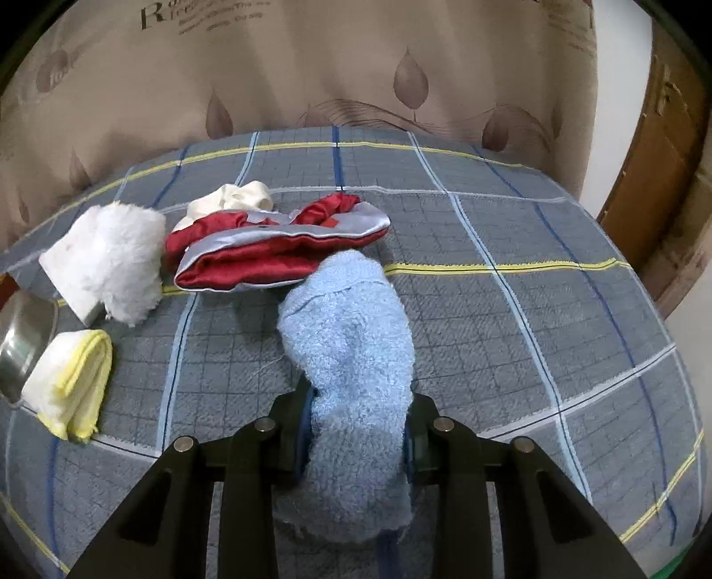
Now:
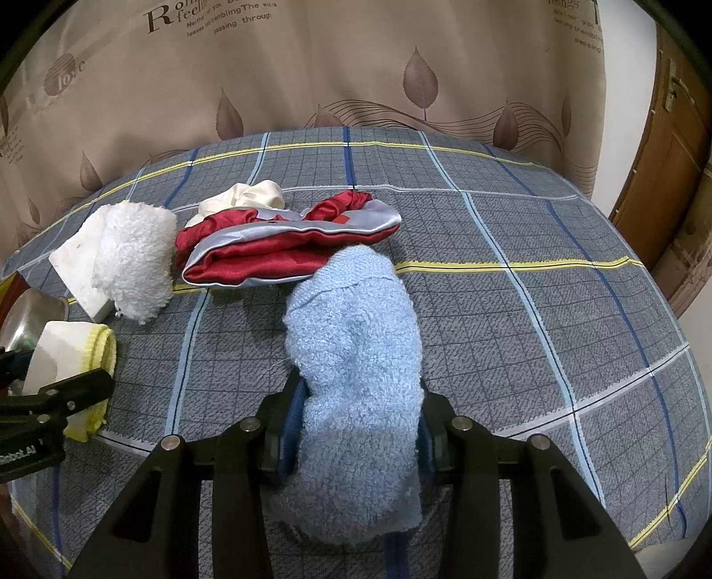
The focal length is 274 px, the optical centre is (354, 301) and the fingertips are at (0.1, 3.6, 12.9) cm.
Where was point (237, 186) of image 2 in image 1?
[225, 187]
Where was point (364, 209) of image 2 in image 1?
[353, 212]
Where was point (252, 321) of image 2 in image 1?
[242, 323]
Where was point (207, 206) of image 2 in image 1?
[196, 208]
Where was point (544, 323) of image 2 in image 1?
[530, 325]
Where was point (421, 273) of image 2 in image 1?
[408, 276]
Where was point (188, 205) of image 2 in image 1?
[176, 205]
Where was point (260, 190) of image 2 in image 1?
[248, 191]
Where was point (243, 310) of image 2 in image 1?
[232, 312]
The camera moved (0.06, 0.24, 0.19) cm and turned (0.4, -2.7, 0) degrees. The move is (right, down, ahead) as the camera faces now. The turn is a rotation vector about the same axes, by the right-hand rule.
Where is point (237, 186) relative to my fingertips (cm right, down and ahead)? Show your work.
In image 1: (225, 187)
Lens distortion: too large to triangulate
Depth ≈ 19.3 cm
Right of the camera ≈ -9.5 cm
Down from the camera ≈ -9.3 cm
From the fingertips = (right, down, depth) − fingertips = (-9.5, -9.3, 19.3) − (0.1, 3.6, 12.9) = (-9.6, -12.9, 6.4) cm
Would the fingertips close on that exact spot? no
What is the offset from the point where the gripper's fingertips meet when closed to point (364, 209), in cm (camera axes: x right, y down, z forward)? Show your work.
In image 1: (353, 212)
Lens distortion: small
Corrected for the turn = (353, 212) rotated by (-0.4, 2.7, 0) degrees = (366, 214)
Disparity in y = 214 − 209 = 5 px, too small to triangulate
Depth ≈ 15.3 cm
Right of the camera ≈ 0.5 cm
Down from the camera ≈ -5.4 cm
From the fingertips = (right, down, depth) − fingertips = (0.5, -5.4, 15.3) − (0.1, 3.6, 12.9) = (0.4, -9.0, 2.4) cm
Would the fingertips close on that exact spot? no
